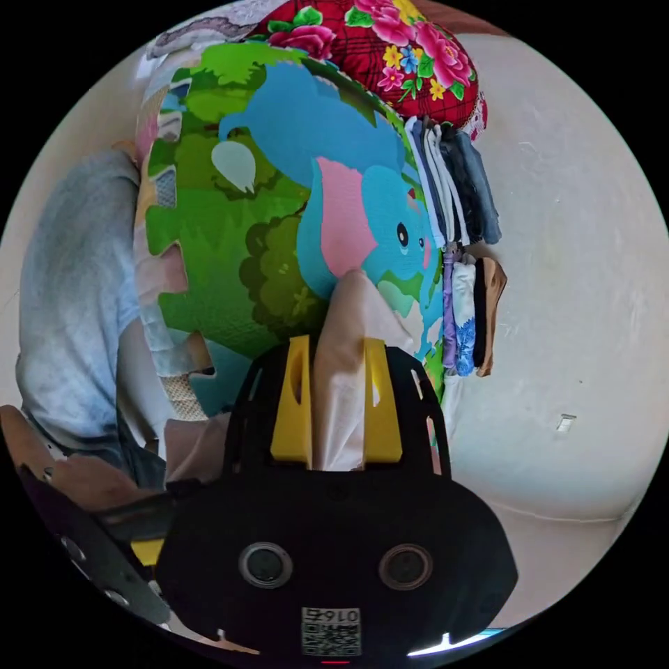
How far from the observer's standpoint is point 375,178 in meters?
0.279

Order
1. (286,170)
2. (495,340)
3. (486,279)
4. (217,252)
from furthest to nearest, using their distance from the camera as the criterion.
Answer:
(495,340) → (486,279) → (286,170) → (217,252)

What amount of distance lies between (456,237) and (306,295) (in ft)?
1.582

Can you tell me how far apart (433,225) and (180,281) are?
586 millimetres

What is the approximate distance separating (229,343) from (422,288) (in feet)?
1.445

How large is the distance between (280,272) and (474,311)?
1.983 ft

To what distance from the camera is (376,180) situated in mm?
282

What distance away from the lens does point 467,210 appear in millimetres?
389

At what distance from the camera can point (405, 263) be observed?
37.4 centimetres

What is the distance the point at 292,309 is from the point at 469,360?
0.608m

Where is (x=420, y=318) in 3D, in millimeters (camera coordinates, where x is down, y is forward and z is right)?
(-51, 455, 207)

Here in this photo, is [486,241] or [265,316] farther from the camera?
[486,241]

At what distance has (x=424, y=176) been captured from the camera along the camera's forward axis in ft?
1.301

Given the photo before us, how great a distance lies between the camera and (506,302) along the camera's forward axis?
684mm

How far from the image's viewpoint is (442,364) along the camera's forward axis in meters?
0.639

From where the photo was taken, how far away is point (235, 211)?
149 mm

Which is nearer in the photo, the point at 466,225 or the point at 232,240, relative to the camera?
the point at 232,240

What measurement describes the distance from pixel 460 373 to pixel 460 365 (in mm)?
30

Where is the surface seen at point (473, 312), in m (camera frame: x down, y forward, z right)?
(-0.085, 0.525, 0.431)

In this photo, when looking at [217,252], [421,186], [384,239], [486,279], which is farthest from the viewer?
[486,279]

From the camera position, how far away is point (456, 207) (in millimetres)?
392

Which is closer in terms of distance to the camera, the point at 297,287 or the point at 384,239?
the point at 297,287

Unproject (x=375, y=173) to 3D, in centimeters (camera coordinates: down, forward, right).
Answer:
(-30.1, 27.7, 7.0)
